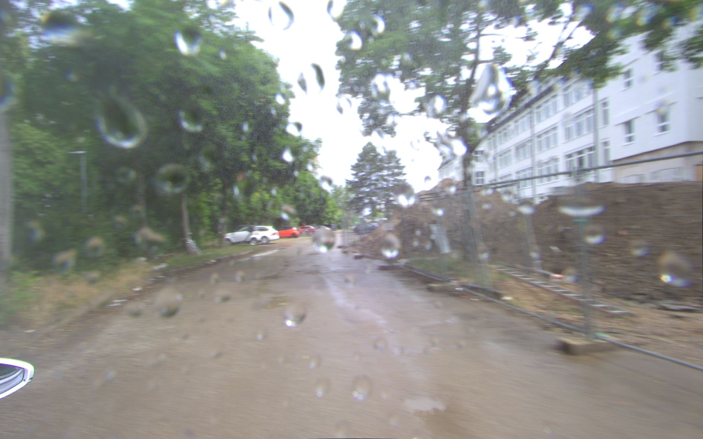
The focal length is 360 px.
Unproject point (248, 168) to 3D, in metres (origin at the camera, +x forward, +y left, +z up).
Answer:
(19.78, 5.67, 3.04)

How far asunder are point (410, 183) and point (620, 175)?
39569 mm

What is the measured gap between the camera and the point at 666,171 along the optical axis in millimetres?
25098

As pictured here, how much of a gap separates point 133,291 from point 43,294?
8.40 ft

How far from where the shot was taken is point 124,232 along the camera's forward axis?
11160 mm

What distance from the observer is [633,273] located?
7.53 metres

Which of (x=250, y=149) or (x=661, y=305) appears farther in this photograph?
(x=250, y=149)

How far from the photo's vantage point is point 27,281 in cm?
535

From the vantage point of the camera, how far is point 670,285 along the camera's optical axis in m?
6.91

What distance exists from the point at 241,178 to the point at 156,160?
14.0 ft

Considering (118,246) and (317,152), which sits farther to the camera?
(317,152)

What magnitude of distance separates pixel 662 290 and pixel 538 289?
2.42 metres

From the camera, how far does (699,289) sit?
21.6ft

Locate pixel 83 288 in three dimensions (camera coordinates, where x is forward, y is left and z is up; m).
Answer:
(6.23, 4.66, -1.04)

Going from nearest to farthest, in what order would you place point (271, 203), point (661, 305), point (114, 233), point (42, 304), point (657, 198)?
1. point (42, 304)
2. point (661, 305)
3. point (657, 198)
4. point (114, 233)
5. point (271, 203)

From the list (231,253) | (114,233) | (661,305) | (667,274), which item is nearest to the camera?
(661,305)

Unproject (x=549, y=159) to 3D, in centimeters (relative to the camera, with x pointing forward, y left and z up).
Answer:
(4652, -2551, 827)

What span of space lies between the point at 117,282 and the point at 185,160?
7576mm

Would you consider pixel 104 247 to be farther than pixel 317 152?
No

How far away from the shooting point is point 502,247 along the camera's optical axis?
1149cm

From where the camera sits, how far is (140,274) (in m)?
9.03

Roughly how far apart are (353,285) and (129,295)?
4.74 m

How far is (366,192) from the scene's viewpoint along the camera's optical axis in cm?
7079
